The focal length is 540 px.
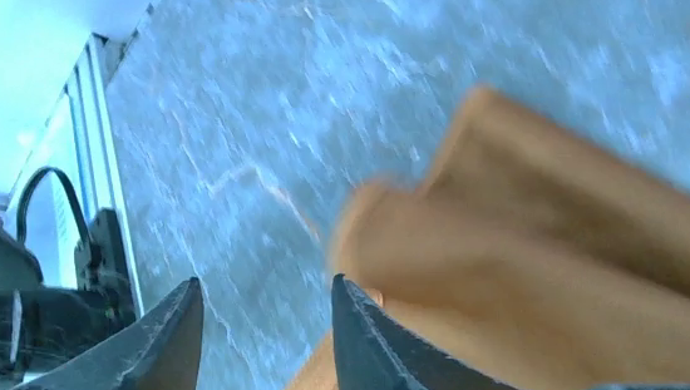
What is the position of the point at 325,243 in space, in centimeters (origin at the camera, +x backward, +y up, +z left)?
(-26.5, -2.4, 1.0)

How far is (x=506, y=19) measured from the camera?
0.731 ft

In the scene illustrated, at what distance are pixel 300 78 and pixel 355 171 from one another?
0.240 ft

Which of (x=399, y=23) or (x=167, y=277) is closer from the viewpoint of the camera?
(x=399, y=23)

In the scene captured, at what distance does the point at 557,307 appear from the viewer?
18.7cm

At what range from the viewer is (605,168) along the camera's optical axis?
187mm

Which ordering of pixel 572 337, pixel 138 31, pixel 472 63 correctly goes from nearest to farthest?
pixel 572 337 → pixel 472 63 → pixel 138 31

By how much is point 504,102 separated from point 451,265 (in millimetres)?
65

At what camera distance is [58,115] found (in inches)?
22.47

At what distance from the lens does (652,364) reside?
0.166m

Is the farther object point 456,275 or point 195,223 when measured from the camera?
point 195,223

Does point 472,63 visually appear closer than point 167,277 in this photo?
Yes

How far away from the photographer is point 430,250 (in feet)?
0.705

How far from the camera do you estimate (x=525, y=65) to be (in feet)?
0.700

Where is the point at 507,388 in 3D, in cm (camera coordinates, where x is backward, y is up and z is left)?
(-7.9, -2.8, -2.3)

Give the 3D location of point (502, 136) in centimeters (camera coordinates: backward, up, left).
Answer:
(-21.4, 2.2, -5.8)

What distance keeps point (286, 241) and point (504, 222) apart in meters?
0.119

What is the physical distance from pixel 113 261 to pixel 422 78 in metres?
0.279

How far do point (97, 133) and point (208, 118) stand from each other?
19.3cm

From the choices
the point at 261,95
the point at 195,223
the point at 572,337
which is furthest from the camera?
the point at 195,223

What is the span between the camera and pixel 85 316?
1.166ft

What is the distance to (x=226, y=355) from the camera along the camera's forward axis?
300mm

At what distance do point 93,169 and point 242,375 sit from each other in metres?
0.289
